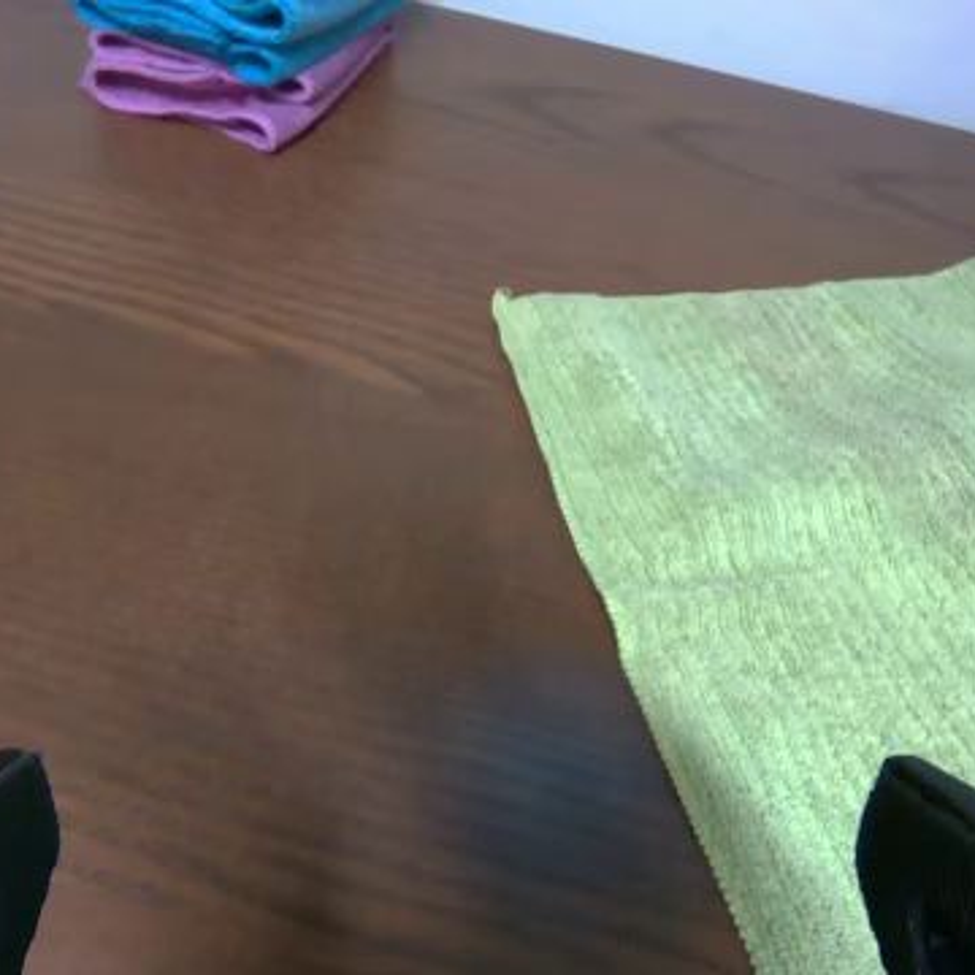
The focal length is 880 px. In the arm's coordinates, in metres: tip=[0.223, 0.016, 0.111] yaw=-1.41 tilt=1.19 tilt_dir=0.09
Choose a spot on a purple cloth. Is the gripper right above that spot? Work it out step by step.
Purple cloth: at (147, 79)
Going straight down, the gripper lands: below the image
Offset right in the image ≈ -0.126 m
Offset up in the image ≈ 0.374 m
Image right, in the arm's axes = (cos(yaw), sin(yaw)) = (cos(-1.41), sin(-1.41)) = (0.160, -0.987)
Image up, in the arm's axes = (-sin(yaw), cos(yaw)) = (0.987, 0.160)
Move = offset right · image right + offset up · image up = -0.126 · (0.160, -0.987) + 0.374 · (0.987, 0.160) = (0.349, 0.184) m
Target = tip + move = (0.223, 0.016) + (0.349, 0.184) = (0.572, 0.200) m
Distance to move = √(0.349² + 0.184²) = 0.395 m
Lined up (within 0.02 m)? 0.395 ≥ 0.02, so no
